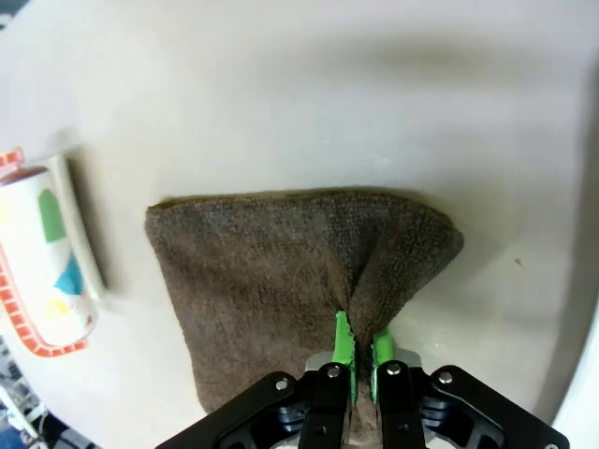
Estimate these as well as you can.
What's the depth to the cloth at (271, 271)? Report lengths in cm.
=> 15.9
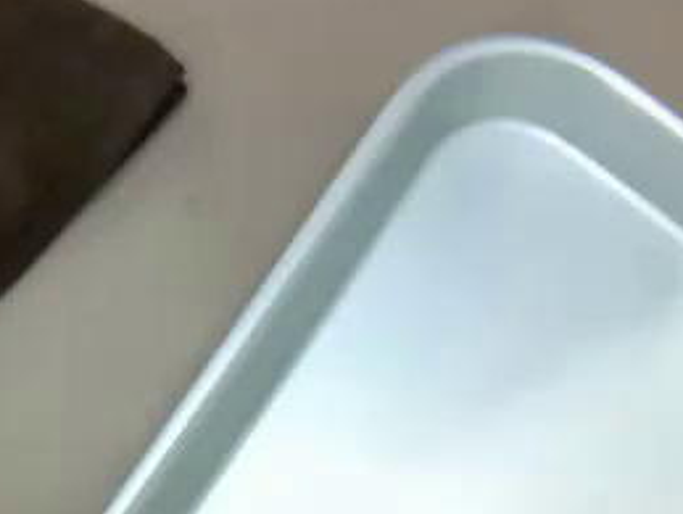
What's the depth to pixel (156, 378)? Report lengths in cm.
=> 24.6
